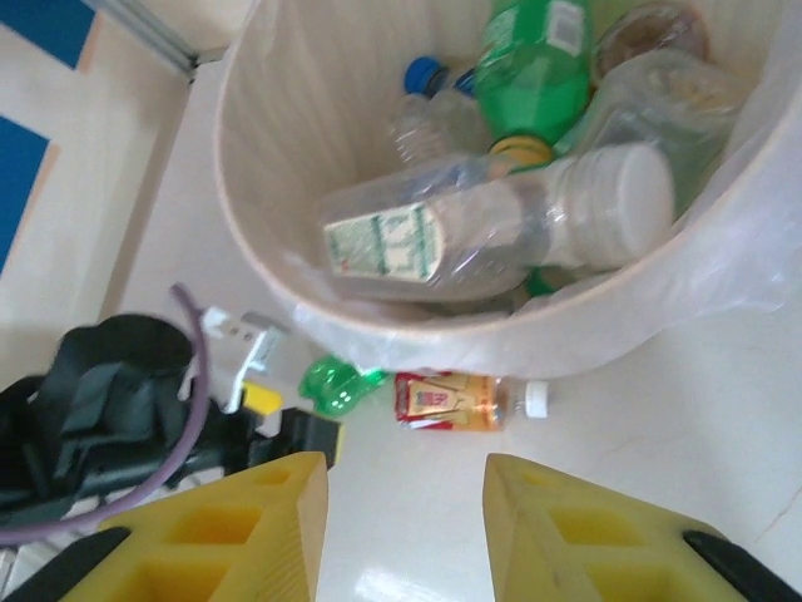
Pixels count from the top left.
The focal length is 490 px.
Measuring how far the white cap near [622, 184] is from the thin plastic liner near [316, 68], with the tape's end hooked on the thin plastic liner near [316, 68], which way does the tape run across the photo: left or right?
right
To bring the white cap near [622, 184] and the gripper together by moving only the white cap near [622, 184], which way should it go in the camera view: left or right?
left
Suppose the robot wants the green plastic bottle near [533, 72] dead centre in its view. Should it rotate the camera left or right?
right
